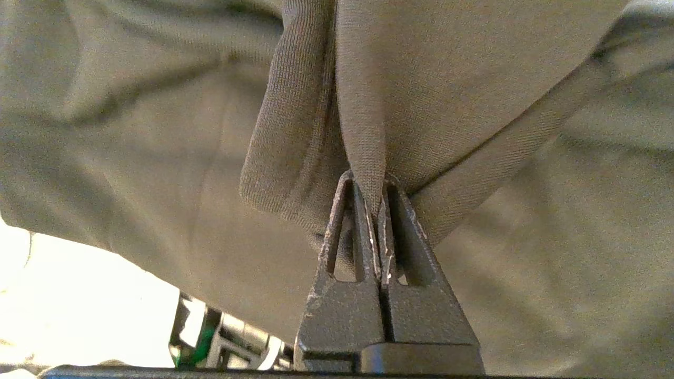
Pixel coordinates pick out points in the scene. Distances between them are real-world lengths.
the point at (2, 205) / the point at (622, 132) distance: 454 mm
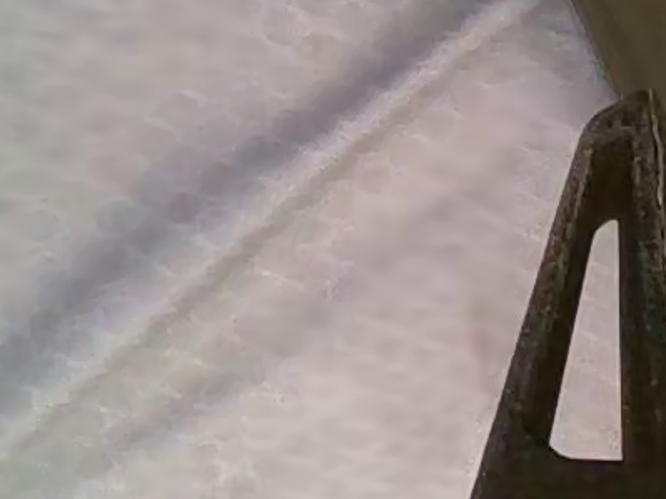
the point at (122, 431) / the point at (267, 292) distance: 39 mm
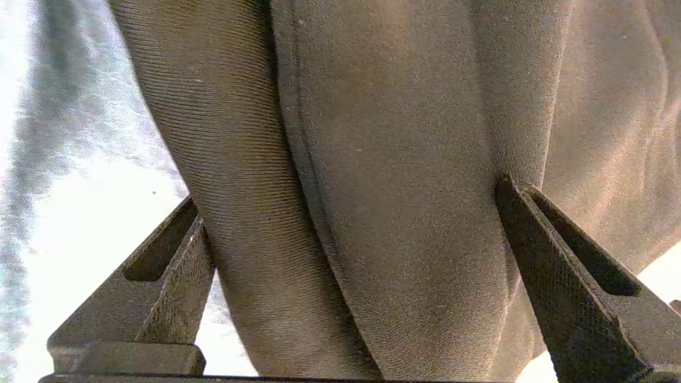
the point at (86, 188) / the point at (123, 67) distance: 40 mm
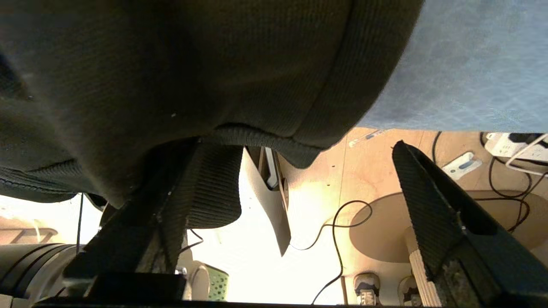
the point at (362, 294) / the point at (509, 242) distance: 968 mm
